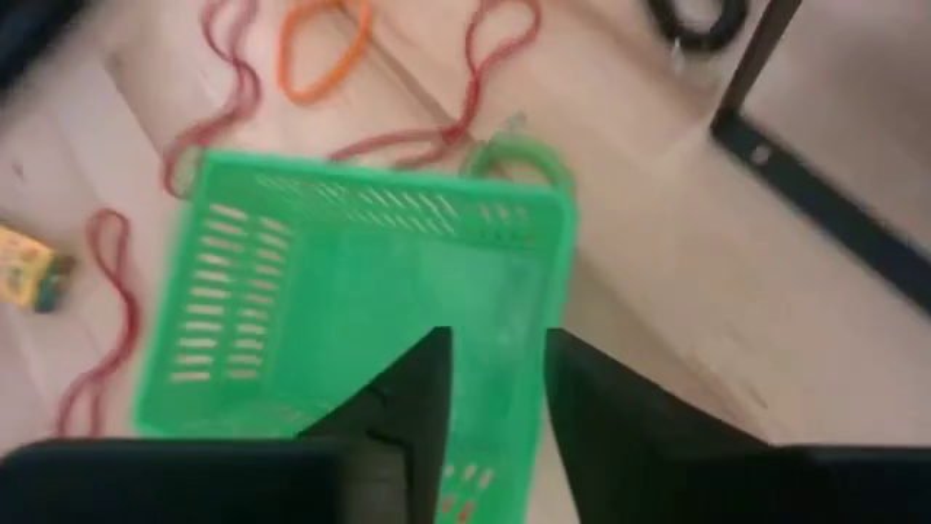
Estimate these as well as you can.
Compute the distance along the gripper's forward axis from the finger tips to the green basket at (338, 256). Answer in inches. 4.7
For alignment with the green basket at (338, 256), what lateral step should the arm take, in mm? 71 to the left
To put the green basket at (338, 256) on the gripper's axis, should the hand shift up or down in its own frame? down
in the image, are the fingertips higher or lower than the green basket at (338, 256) lower
